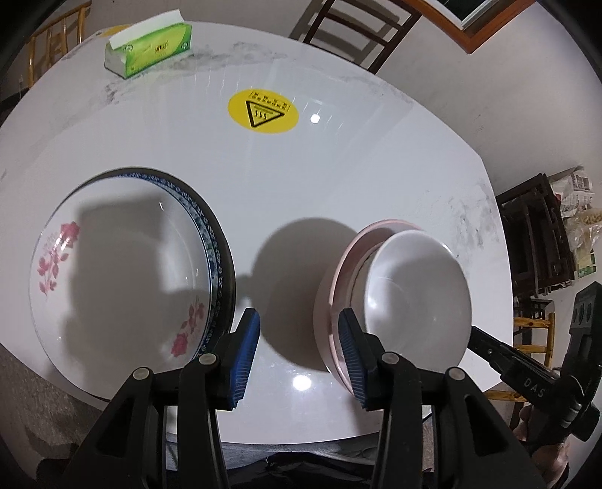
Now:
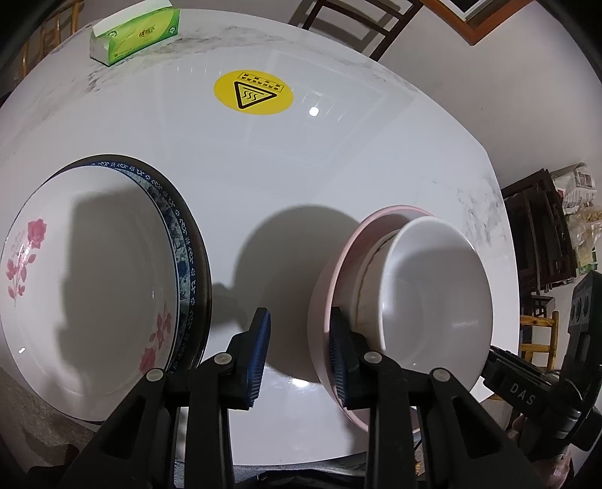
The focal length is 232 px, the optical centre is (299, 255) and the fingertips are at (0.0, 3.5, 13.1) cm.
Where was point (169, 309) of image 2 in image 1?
[201, 299]
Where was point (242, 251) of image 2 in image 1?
[258, 255]
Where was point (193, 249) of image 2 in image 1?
[220, 251]
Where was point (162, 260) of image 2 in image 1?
[193, 260]
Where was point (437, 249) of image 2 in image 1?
[419, 259]
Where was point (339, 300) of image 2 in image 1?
[338, 302]
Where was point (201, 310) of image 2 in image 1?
[228, 301]
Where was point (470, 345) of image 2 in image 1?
[449, 343]
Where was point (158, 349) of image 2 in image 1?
[190, 334]
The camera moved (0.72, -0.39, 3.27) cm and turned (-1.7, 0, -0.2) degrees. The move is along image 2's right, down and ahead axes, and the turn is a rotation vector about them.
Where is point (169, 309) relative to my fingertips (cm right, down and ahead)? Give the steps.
Match in image 1: (201, 299)
Lens distortion: too large to triangulate
Depth by eye ≈ 11.9 cm
Right of the camera ≈ -7.7 cm
Down from the camera ≈ 3.1 cm
From the fingertips = (right, down, depth) - fingertips = (-7.7, 3.1, 11.9) - (0.0, 3.5, 13.1) = (-7.7, -0.4, -1.2) cm
Between the fingers? no
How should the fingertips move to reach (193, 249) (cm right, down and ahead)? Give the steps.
Match in image 1: (220, 251)
Lens distortion: too large to triangulate
Depth by eye ≈ 13.7 cm
Right of the camera ≈ -6.8 cm
Down from the camera ≈ -0.4 cm
From the fingertips = (right, down, depth) - fingertips = (-6.8, -0.4, 13.7) - (0.0, 3.5, 13.1) = (-6.8, -3.9, 0.6) cm
Between the fingers? no
